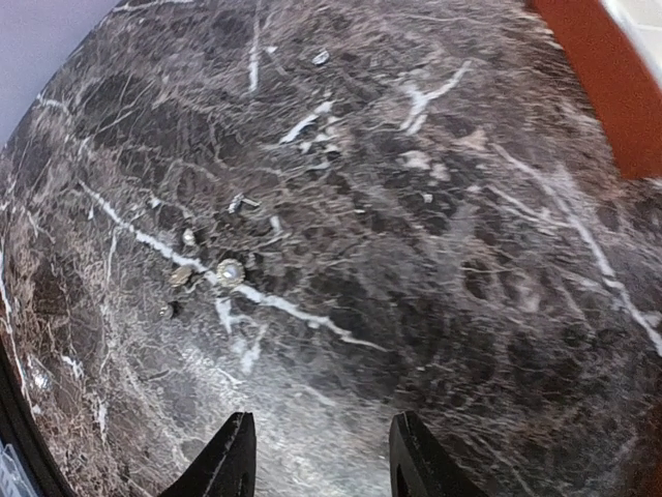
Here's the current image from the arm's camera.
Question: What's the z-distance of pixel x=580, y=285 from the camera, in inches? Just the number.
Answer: 5.5

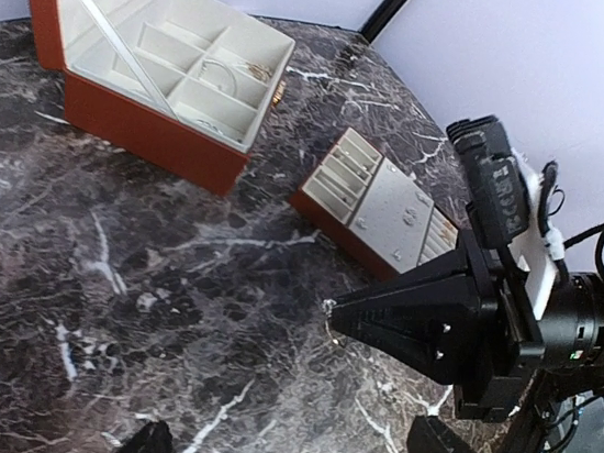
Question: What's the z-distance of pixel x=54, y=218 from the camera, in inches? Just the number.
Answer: 9.6

